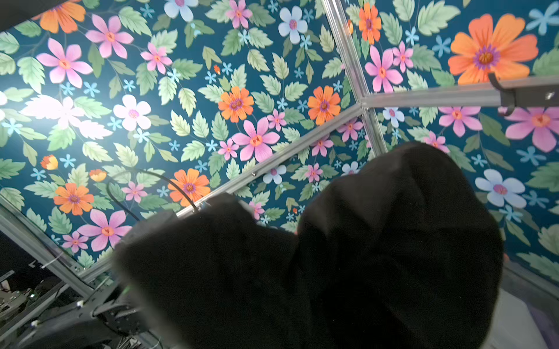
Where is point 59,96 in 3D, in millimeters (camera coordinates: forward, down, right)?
(487, -170, -579)

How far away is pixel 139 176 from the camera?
1.888ft

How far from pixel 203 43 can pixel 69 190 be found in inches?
20.93

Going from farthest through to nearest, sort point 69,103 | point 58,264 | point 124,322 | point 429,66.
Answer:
point 58,264 → point 69,103 → point 429,66 → point 124,322

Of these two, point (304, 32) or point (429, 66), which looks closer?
point (429, 66)

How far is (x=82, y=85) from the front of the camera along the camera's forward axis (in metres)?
0.49

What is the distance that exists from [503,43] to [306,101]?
442mm

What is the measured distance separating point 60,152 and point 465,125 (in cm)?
98.0

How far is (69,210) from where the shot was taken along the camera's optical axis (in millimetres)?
550

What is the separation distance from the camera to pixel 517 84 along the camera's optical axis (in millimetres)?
286

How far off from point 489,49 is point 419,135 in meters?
0.25

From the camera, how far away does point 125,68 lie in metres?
0.51

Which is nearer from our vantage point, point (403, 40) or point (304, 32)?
point (403, 40)

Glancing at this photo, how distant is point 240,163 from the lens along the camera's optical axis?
640 mm

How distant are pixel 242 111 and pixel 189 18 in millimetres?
254

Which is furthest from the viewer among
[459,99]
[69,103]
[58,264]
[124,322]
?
[58,264]

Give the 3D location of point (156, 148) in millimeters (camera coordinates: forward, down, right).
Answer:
(570, -57, -397)

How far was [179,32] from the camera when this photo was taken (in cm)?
51.8

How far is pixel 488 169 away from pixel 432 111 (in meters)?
0.16

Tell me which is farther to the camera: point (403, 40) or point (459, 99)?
point (403, 40)

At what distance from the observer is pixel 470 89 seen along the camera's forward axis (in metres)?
0.34

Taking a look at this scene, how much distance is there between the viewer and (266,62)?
0.58 metres

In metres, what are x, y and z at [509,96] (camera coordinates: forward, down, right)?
(0.291, -0.102, 0.325)
